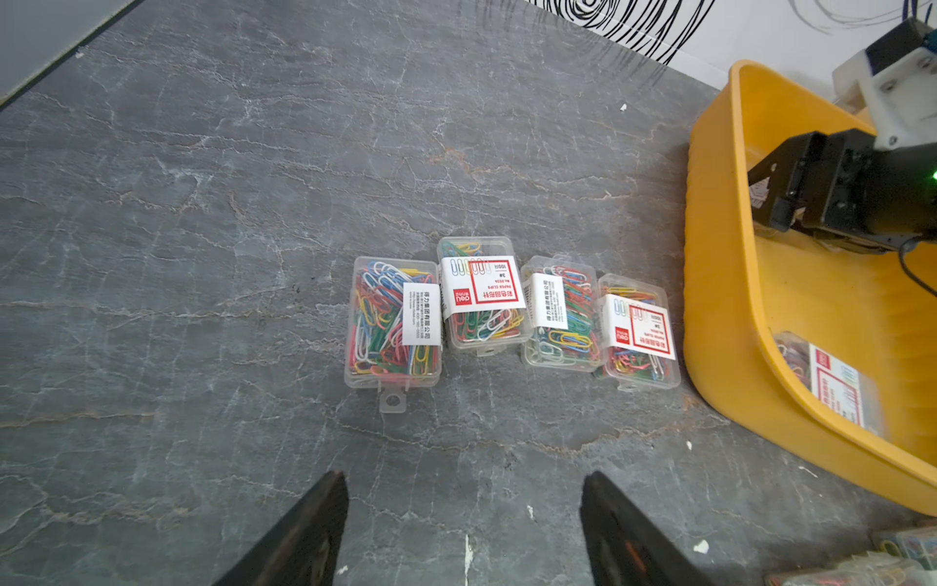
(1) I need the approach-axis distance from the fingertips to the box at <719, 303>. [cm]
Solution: approximately 12.9 cm
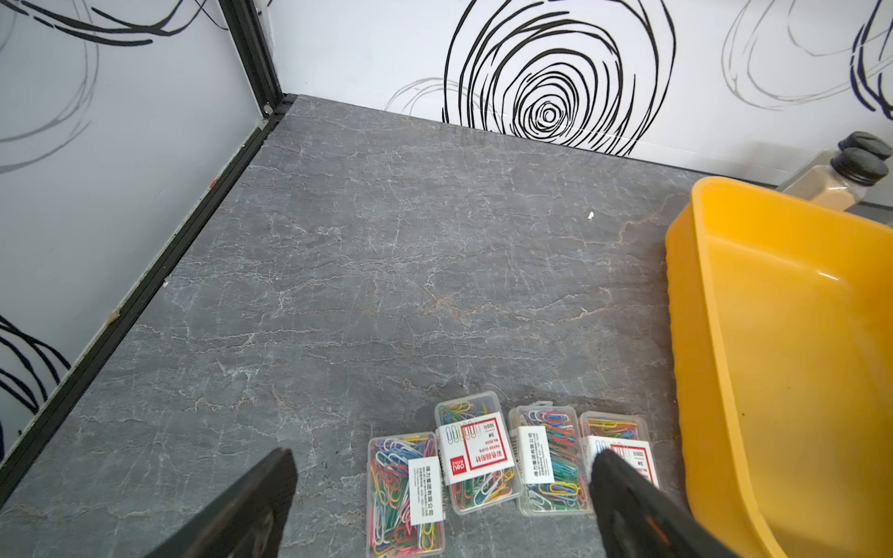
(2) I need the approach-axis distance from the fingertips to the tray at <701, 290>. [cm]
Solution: approximately 17.9 cm
